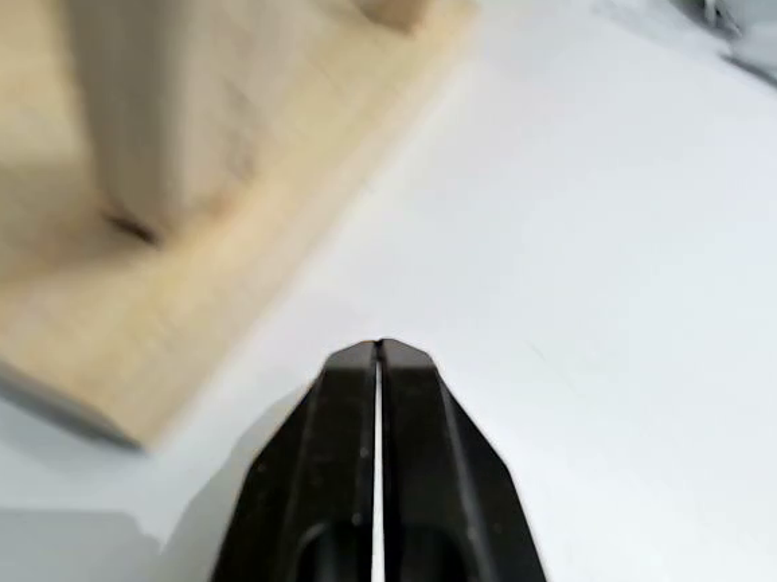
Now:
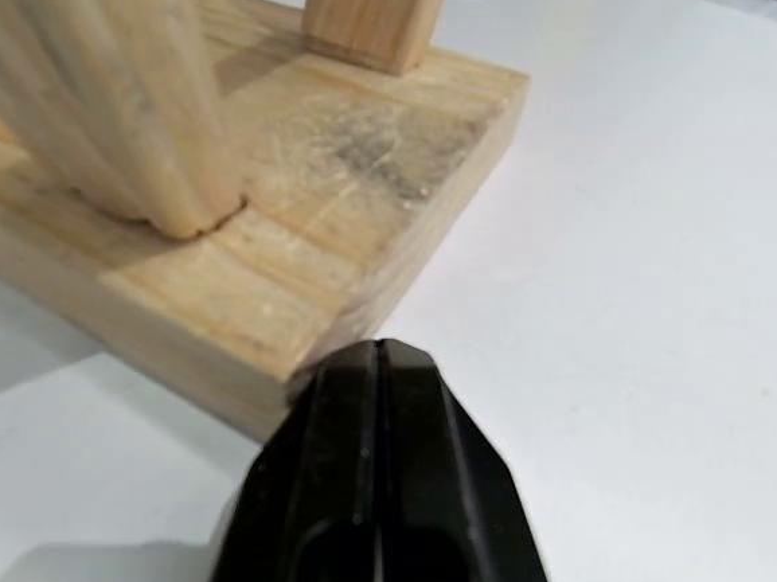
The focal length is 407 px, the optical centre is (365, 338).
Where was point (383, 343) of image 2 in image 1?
on the gripper
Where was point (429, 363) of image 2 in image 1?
on the gripper
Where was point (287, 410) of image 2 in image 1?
on the gripper
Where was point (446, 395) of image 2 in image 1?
on the gripper
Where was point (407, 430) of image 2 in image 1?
on the gripper
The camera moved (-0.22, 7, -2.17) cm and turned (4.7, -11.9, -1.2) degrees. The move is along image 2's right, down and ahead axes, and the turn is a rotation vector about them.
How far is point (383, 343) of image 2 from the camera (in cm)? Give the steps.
Same point in image 1: it moves with the camera, so can't triangulate
Depth ≈ 8.2 cm
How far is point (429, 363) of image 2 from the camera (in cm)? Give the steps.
Same point in image 1: it moves with the camera, so can't triangulate
Depth ≈ 7.5 cm
